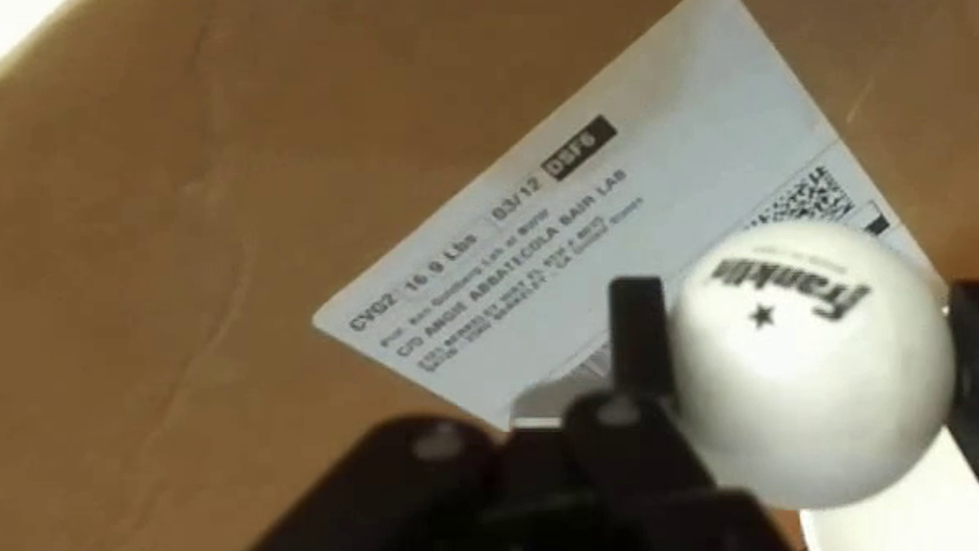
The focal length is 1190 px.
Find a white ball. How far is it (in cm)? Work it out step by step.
Position in the image: (816, 361)
Endpoints: (800, 221), (827, 505)
Span in pixels = sqrt((827 - 800)**2 + (505 - 221)**2) = 285 px
True span ~ 3.8 cm
Distance = focal length * true span / span in pixels = 1190 * 3.8 / 285 = 15.9 cm
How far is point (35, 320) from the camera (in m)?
0.200
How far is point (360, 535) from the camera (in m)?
0.104
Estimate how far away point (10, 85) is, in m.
0.172
